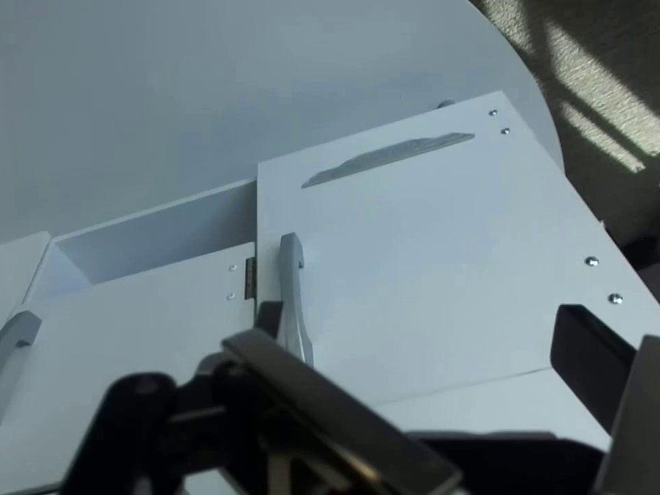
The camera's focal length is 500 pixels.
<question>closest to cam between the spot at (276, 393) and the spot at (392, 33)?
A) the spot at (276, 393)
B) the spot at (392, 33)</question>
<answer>A)</answer>
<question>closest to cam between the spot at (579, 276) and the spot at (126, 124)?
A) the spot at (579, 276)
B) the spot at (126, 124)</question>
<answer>A)</answer>
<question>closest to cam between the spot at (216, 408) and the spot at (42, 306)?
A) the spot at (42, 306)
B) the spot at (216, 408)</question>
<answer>B)</answer>
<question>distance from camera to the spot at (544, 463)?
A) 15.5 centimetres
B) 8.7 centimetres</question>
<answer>B)</answer>
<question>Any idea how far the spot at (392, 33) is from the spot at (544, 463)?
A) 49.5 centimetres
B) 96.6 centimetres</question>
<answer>A)</answer>
